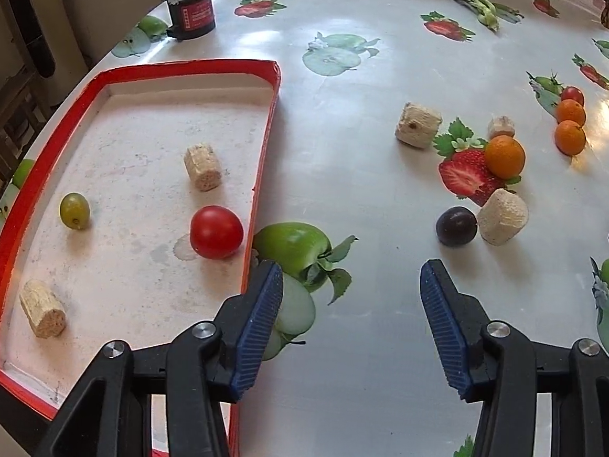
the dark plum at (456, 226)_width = 1 inch
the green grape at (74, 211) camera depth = 7 inches
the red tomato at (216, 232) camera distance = 7 inches
